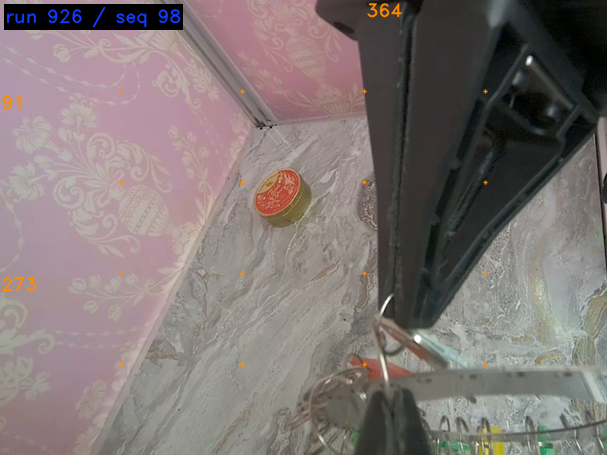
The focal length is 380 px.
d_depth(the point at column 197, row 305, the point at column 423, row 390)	65.2 cm
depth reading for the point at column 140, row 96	75.9 cm
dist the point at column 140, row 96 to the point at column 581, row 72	78.3 cm
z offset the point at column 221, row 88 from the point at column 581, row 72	81.5 cm
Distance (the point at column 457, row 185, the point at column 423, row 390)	4.9 cm
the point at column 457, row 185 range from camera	8.7 cm
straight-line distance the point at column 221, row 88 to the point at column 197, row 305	44.2 cm
